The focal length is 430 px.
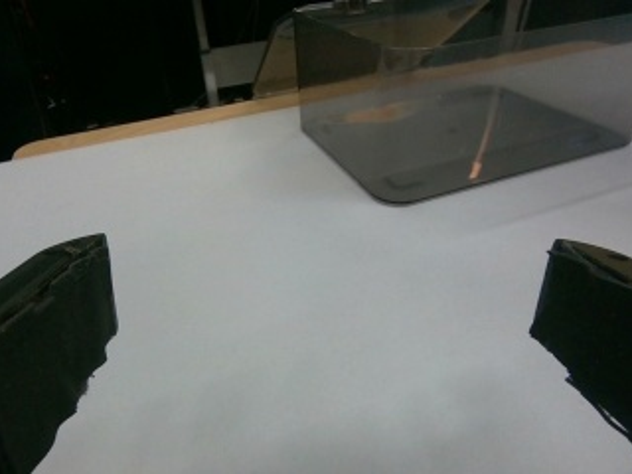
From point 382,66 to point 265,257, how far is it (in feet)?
0.412

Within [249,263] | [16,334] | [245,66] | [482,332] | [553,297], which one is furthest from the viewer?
[245,66]

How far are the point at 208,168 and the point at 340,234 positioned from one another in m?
0.135

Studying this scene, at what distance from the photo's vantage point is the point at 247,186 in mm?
312

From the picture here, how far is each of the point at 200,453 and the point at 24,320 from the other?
12.0 centimetres

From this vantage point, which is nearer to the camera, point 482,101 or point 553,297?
point 553,297

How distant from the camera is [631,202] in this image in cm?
28.4

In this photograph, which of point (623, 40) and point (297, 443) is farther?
point (623, 40)

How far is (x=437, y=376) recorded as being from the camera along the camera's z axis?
0.183 meters

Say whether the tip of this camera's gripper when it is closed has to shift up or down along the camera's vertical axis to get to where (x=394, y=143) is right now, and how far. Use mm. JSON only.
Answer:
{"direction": "up", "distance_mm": 64}

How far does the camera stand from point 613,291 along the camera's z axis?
76mm

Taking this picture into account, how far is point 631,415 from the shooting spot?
0.074m

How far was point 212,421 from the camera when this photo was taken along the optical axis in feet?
0.548

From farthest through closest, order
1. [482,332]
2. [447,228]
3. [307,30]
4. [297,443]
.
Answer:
[307,30], [447,228], [482,332], [297,443]

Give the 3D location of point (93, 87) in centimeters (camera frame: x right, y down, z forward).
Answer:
(-85.8, -57.7, 159.0)

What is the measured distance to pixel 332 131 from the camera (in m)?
0.325

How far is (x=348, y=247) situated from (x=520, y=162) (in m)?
0.144

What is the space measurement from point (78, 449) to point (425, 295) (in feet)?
0.552

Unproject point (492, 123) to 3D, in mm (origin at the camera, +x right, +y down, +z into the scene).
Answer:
(109, -71, 275)

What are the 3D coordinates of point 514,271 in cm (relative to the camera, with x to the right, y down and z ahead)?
(10.5, 1.8, 23.5)

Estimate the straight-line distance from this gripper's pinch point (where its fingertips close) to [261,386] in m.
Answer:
0.090

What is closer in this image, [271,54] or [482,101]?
[482,101]

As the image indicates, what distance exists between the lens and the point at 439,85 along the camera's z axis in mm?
243

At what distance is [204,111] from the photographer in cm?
49.3

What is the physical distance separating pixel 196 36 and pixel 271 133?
4.542ft

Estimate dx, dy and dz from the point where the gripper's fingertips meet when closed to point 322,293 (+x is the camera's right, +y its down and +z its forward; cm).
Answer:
(0.2, 2.2, 11.0)

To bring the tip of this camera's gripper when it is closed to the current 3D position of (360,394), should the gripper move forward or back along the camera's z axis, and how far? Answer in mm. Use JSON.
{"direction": "forward", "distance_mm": 63}
